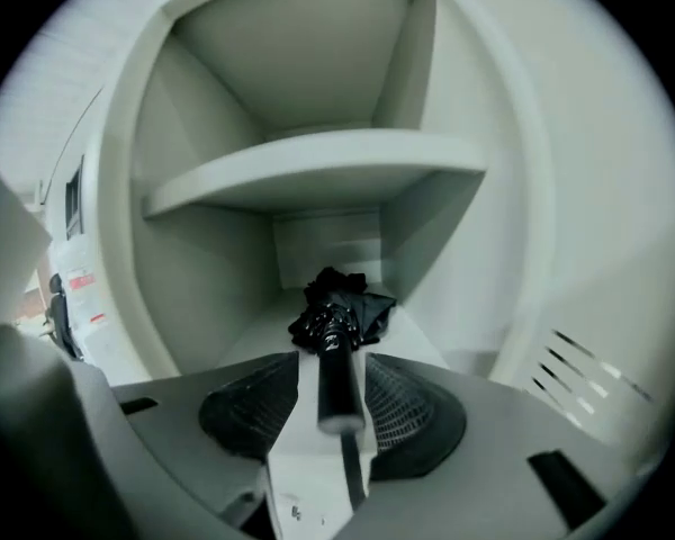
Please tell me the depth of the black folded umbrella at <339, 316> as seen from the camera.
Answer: Estimated at 0.196 metres.
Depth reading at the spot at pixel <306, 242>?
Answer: Somewhere near 0.451 metres.
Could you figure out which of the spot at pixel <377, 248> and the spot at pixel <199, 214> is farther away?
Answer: It would be the spot at pixel <377, 248>.
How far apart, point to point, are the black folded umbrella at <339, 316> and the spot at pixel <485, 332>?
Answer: Looks like 0.147 metres.
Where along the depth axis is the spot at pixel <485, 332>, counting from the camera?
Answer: About 0.105 metres from the camera.
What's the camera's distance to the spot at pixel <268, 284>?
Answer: Approximately 0.381 metres.
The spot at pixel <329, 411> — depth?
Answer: Around 0.090 metres.
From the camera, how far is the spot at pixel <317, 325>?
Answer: It's roughly 0.192 metres from the lens.
